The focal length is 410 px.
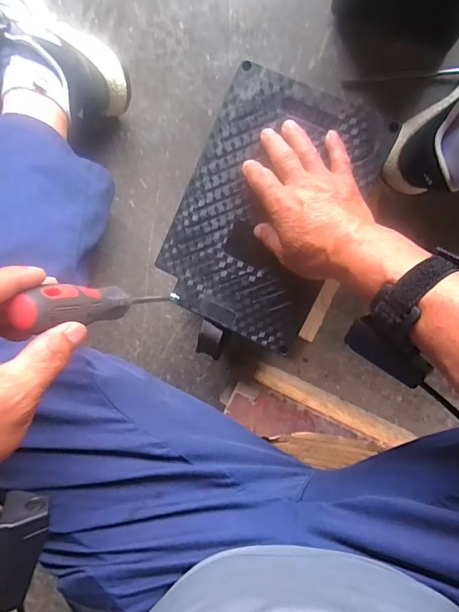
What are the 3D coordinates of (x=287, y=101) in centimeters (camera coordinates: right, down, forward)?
(5.9, -20.9, 41.5)

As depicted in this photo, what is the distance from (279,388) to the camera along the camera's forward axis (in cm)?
51.5

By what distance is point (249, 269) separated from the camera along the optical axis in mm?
438

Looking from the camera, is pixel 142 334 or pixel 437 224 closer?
pixel 437 224

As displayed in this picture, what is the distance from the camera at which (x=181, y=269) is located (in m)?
0.450

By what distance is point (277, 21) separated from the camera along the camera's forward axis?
0.549m

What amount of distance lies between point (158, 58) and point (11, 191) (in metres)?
0.305

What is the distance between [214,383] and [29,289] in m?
0.405

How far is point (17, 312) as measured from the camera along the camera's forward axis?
0.240 meters

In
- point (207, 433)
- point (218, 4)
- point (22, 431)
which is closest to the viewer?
point (22, 431)

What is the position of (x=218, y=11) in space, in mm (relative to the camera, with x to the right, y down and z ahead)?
(-15, -406, 560)

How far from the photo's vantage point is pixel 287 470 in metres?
0.397

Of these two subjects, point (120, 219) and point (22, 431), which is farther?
point (120, 219)

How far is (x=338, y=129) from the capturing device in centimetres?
40.9

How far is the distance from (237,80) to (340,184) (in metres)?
0.161

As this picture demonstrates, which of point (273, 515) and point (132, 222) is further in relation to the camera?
point (132, 222)

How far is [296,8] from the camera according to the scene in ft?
1.779

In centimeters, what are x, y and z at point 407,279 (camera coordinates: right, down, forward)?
(12.8, -1.9, 29.1)

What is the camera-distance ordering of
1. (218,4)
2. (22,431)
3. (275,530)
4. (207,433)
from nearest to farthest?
(22,431)
(275,530)
(207,433)
(218,4)

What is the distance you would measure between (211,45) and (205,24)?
1.17 inches

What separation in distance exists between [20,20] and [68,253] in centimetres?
31.4

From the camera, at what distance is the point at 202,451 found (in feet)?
1.263

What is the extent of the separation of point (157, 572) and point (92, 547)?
2.34 inches
